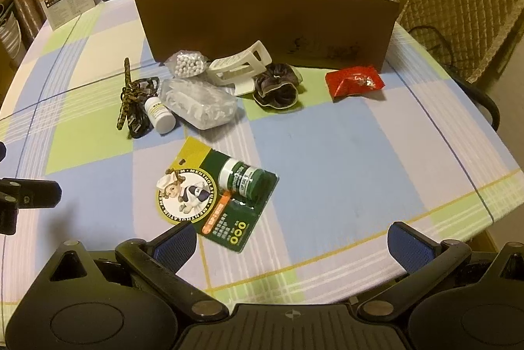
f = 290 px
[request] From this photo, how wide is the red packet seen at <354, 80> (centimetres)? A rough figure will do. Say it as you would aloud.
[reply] Three centimetres.
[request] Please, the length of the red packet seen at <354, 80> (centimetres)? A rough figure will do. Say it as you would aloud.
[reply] Seven centimetres.
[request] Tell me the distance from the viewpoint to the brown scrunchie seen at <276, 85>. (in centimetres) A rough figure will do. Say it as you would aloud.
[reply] Thirty-two centimetres.
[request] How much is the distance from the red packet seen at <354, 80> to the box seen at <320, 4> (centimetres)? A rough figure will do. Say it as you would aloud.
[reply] Ten centimetres.
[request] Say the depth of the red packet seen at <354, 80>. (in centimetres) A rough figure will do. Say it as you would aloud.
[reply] Thirty-five centimetres.
